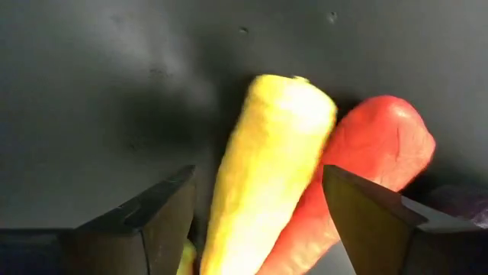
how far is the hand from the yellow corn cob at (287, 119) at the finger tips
Roughly 0.03 metres.
